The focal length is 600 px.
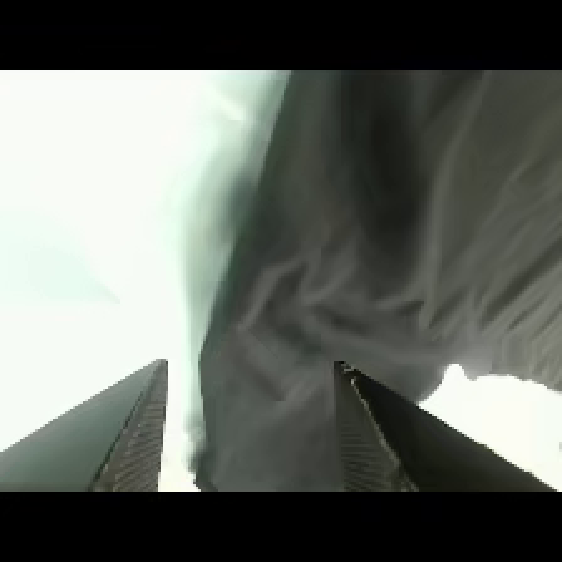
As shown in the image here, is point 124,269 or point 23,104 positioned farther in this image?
point 124,269

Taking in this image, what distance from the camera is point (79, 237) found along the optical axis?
0.506 ft

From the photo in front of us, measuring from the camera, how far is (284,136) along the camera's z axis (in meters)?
0.17

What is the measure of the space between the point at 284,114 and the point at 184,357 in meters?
0.10

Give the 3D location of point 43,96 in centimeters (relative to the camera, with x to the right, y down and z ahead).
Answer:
(-4.5, -4.0, 12.5)

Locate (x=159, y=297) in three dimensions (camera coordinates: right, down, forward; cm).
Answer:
(-3.2, 0.2, 18.8)

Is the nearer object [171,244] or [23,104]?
[23,104]

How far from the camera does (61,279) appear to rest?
0.527 feet

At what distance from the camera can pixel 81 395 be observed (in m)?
0.20

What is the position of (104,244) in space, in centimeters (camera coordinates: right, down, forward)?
(-4.2, -1.2, 16.1)

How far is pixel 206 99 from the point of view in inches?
5.85

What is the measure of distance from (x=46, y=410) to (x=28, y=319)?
0.04 meters

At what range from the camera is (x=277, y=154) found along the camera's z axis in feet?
0.58

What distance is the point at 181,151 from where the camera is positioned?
0.15 metres

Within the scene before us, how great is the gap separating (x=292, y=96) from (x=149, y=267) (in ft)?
0.21

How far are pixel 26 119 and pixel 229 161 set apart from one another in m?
0.06

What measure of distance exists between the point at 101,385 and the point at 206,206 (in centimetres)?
7.2

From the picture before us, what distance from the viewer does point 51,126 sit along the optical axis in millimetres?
130

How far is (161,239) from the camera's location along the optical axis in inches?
6.77

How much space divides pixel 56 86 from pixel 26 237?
0.127ft
